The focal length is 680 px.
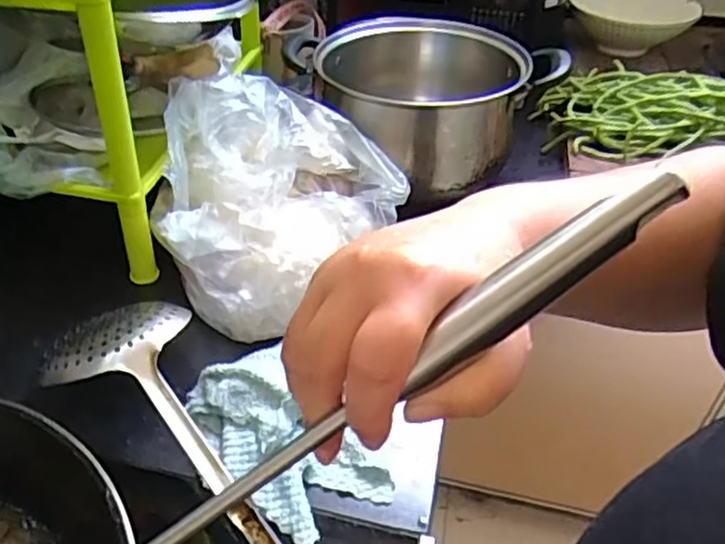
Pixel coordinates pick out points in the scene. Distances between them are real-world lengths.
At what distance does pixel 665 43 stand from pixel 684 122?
318 mm

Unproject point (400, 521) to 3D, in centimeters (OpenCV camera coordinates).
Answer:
(2.7, 18.6, 52.0)

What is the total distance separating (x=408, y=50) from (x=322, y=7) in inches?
7.71

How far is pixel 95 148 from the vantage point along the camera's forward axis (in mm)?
680

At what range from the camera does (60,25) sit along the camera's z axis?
633 mm

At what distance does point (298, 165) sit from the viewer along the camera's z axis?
690 millimetres

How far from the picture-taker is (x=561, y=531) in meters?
1.393

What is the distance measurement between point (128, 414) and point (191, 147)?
0.961 ft

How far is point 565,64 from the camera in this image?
79.7cm

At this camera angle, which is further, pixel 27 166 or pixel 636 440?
pixel 636 440

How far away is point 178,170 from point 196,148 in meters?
0.064

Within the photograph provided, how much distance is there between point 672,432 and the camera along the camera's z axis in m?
1.398

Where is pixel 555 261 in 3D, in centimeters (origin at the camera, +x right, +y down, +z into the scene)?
(6.5, -0.4, 24.4)

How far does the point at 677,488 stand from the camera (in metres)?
0.227

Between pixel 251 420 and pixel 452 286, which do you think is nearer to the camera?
pixel 452 286

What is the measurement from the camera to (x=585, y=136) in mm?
913

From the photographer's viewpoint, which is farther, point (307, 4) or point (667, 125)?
point (307, 4)

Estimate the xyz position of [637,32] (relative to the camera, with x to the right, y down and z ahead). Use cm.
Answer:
(42.1, -37.3, 111.5)

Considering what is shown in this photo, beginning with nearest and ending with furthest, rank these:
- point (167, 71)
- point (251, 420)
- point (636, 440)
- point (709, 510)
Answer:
point (709, 510), point (251, 420), point (167, 71), point (636, 440)

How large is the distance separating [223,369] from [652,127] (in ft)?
2.079

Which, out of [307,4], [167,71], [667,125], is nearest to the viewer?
[167,71]

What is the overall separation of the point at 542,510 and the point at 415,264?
1.286 m

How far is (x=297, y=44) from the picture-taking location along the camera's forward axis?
34.36 inches
